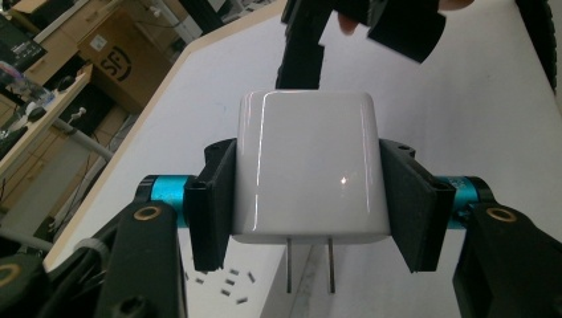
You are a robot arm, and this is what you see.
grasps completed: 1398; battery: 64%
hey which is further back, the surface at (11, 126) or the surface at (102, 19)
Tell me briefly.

The surface at (102, 19) is the more distant one.

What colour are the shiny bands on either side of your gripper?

Bright blue, close to teal

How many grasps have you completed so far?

I have completed 1398 grasps.

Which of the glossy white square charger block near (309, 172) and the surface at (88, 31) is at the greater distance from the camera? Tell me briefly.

The surface at (88, 31), I'd say.

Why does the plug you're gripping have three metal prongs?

It doesn't; only two metal prongs are visible on the plug.

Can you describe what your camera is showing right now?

I'm holding a glossy white plug adapter with two metal prongs between my black gripper fingers, above a pale tabletop. Some small dark pieces are scattered on the table, and another black device is near the top with a bit of someone's hand beside it. In the background there is a cardboard box and a cluttered desk area.

